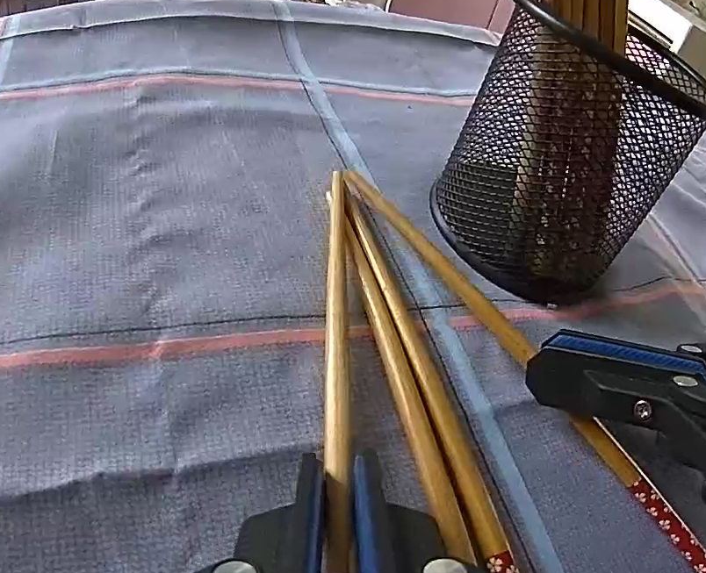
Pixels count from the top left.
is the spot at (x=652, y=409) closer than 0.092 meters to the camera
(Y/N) N
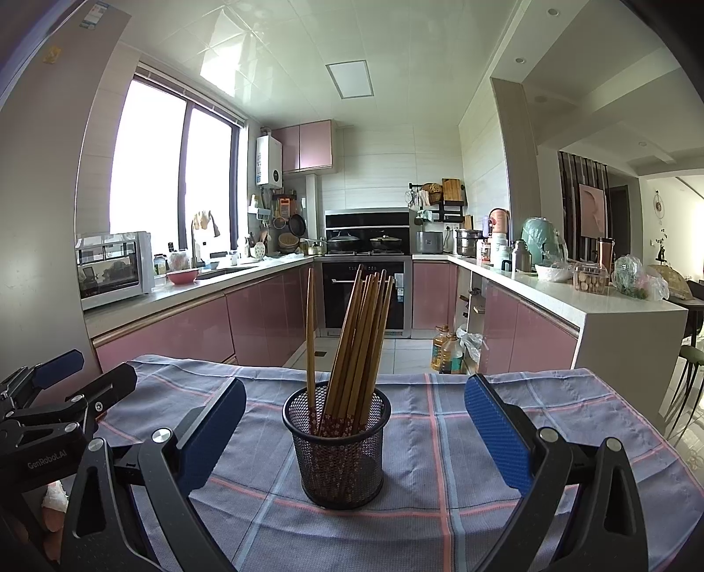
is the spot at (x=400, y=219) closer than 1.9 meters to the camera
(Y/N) N
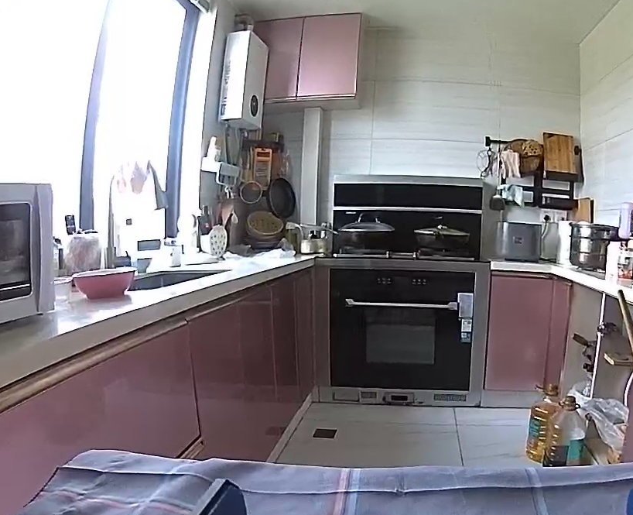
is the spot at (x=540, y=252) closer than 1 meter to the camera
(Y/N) N
